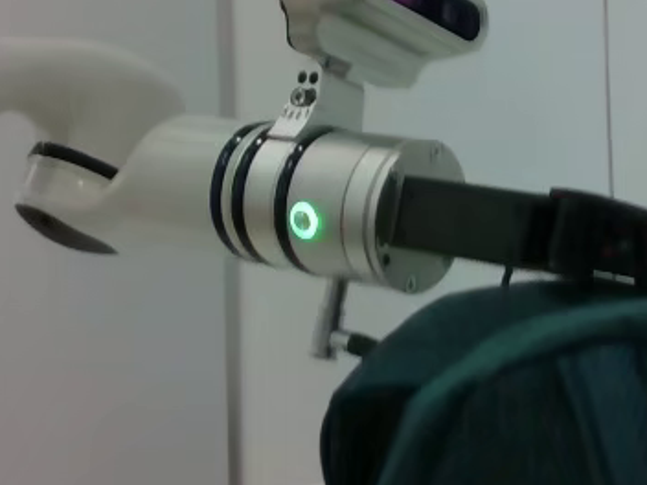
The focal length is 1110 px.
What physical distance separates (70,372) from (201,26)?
0.434 metres

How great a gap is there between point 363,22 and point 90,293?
0.959 metres

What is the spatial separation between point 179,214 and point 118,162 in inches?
2.08

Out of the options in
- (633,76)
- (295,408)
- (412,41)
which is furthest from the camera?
(295,408)

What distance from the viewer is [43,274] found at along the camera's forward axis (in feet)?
4.286

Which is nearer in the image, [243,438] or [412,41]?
[412,41]

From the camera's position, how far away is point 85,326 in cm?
132.5

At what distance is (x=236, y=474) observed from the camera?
4.548ft

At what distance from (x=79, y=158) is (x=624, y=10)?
0.374 meters

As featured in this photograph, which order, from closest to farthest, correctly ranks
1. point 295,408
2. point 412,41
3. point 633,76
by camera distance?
1. point 412,41
2. point 633,76
3. point 295,408

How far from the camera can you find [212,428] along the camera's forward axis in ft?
4.527

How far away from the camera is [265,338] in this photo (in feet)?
4.271

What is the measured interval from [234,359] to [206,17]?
1.366 feet

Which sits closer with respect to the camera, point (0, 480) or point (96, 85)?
point (96, 85)

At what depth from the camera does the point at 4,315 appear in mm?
1293

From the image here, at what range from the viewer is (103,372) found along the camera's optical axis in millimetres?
1333

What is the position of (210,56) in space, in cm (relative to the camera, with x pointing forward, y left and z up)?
(136.4, 13.5, 22.6)

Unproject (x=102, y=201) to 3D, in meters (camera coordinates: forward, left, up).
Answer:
(0.484, 0.093, 0.018)

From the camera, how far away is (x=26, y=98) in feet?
1.592

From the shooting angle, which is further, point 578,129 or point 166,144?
point 578,129

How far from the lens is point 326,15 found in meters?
0.417

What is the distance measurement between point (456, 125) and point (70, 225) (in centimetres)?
45.3

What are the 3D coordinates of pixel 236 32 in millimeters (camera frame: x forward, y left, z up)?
(1342, 103, 251)
